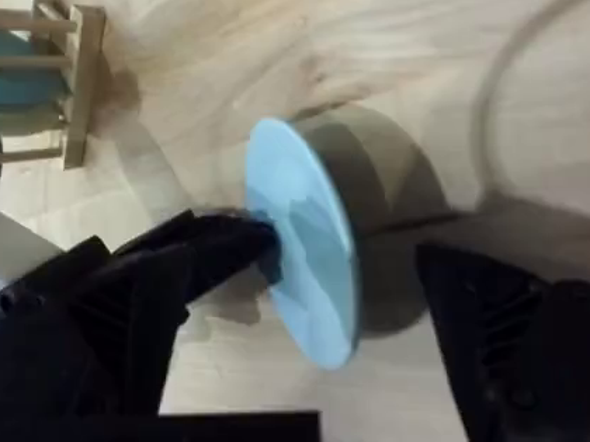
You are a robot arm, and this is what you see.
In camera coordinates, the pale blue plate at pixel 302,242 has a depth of 237 millimetres.
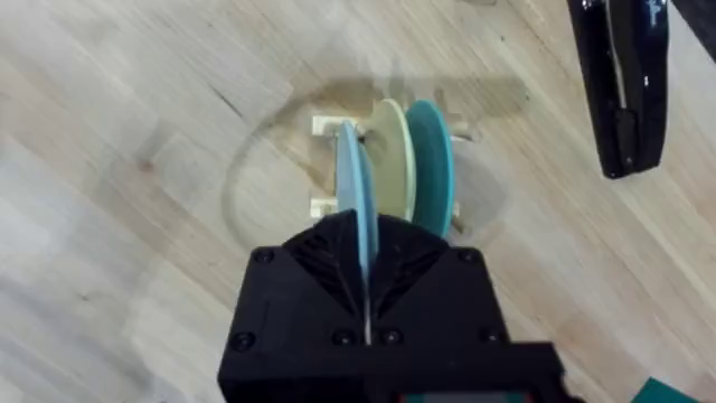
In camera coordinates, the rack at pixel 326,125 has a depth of 322 millimetres.
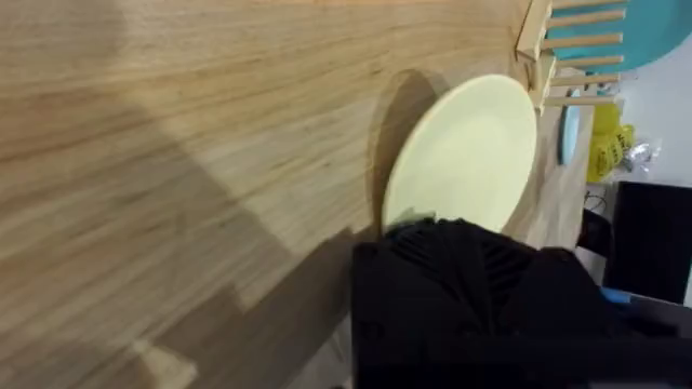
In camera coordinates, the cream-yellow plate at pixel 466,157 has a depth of 174 millimetres.
